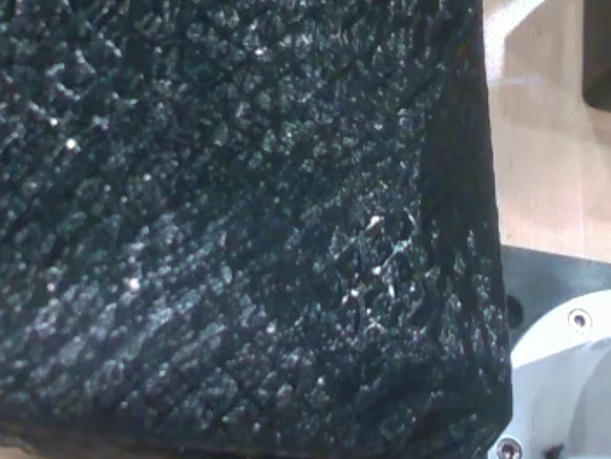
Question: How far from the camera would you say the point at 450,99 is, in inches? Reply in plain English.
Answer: The point at 450,99 sits 11.4 inches from the camera.

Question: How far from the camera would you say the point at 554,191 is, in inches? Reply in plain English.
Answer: The point at 554,191 sits 15.7 inches from the camera.

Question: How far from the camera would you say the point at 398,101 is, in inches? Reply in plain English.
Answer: The point at 398,101 sits 11.1 inches from the camera.

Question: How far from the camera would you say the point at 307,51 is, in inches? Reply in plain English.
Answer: The point at 307,51 sits 11.0 inches from the camera.

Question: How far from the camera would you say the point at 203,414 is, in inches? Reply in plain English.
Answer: The point at 203,414 sits 9.3 inches from the camera.

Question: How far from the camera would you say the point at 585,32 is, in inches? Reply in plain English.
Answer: The point at 585,32 sits 16.7 inches from the camera.

